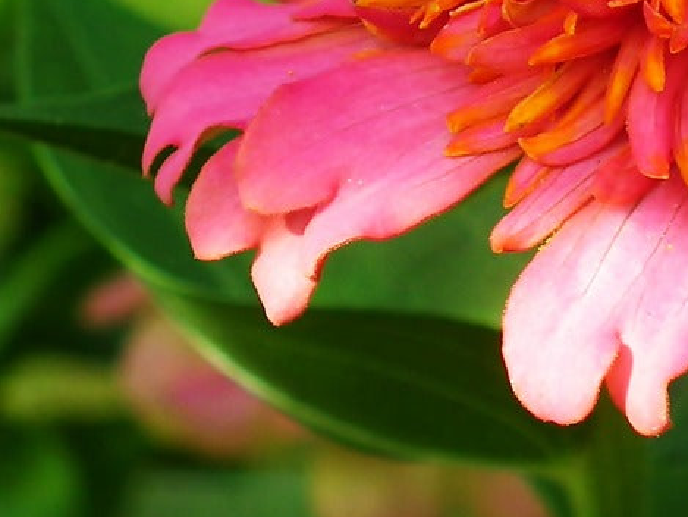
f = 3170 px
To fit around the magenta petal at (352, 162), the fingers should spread 1.0 cm.
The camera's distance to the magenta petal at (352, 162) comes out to 16.4 cm.
